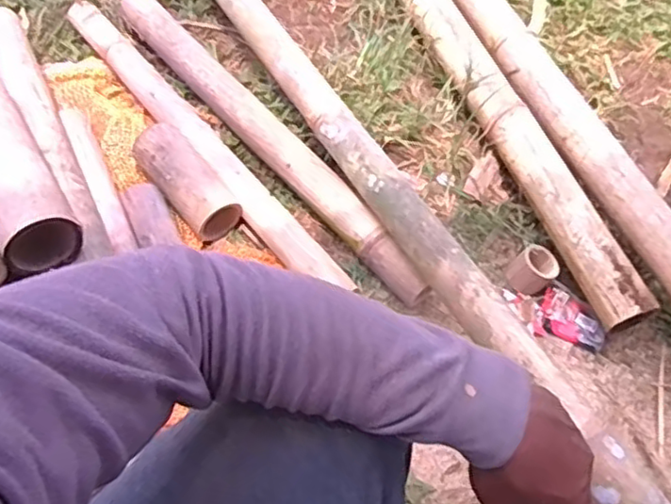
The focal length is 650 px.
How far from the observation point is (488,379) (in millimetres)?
379

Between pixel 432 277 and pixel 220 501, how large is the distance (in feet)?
1.653

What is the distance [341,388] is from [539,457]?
0.458 ft

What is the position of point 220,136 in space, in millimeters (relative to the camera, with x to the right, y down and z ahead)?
(-181, -177, 1033)

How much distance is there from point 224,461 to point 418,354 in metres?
0.137

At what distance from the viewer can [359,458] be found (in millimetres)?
383

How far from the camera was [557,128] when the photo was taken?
41.88 inches

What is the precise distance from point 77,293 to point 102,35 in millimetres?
937

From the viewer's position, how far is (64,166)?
84.3cm

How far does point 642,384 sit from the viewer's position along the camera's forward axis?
94.5 cm

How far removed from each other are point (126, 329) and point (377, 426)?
15.7 centimetres

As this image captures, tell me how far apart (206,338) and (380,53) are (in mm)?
917

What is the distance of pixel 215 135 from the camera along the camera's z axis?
993 millimetres

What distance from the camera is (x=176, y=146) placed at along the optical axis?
3.053 feet

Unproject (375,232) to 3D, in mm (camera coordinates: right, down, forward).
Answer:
(55, -23, 899)

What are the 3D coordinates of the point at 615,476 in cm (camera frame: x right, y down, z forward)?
(29.9, 24.2, 67.8)

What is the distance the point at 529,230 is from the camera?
102.4 cm

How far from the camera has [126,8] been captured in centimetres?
112.1
